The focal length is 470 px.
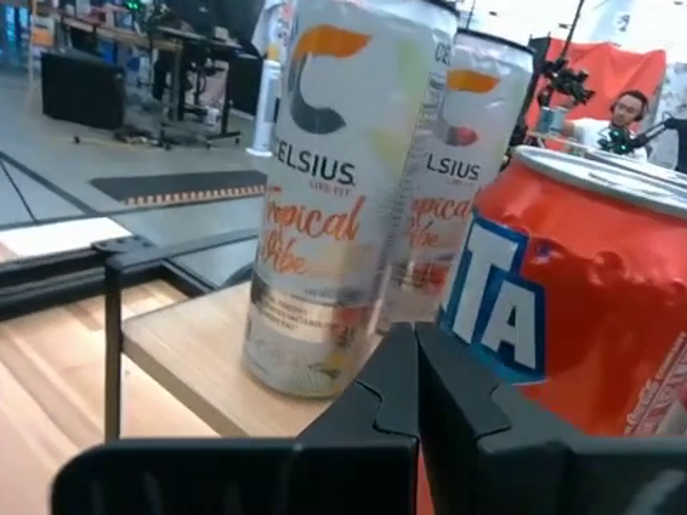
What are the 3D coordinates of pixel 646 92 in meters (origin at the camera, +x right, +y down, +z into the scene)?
(2.303, -1.259, 3.358)

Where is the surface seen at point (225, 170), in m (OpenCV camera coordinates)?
(-0.966, -0.717, 3.906)

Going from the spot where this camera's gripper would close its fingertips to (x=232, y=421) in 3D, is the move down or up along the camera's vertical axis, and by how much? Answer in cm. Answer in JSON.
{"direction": "down", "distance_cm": 4.4}

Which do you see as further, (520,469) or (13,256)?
(13,256)

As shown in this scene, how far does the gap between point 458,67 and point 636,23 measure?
4358 millimetres

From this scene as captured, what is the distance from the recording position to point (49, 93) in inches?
157.30

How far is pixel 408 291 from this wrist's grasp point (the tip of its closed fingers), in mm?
140

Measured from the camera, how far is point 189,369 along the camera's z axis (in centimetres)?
20.1

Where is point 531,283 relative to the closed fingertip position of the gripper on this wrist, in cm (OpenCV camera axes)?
(2.8, -1.3, 0.1)

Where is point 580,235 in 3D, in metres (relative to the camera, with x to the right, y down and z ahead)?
(0.055, -0.005, 0.103)

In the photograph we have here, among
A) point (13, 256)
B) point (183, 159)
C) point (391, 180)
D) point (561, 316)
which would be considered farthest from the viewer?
point (183, 159)

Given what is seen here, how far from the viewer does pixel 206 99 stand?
4.734 metres

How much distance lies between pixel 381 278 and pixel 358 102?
0.231 feet

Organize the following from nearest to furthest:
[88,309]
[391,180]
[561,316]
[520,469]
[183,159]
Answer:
[520,469], [561,316], [391,180], [88,309], [183,159]

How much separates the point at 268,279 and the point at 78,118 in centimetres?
463.7

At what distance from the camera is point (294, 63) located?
155 mm

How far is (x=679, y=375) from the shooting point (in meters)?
0.106

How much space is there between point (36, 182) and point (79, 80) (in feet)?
5.111

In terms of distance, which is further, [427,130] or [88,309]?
[88,309]

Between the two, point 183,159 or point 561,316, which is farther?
point 183,159

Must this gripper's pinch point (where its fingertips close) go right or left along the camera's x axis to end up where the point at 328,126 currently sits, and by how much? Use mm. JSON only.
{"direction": "left", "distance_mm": 22}

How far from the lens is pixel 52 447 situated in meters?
0.322

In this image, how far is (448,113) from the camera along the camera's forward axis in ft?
0.679

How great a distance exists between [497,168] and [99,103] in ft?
14.897

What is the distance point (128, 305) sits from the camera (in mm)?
490

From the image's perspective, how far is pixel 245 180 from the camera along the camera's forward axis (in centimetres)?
379.2

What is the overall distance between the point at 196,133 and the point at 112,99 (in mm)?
759
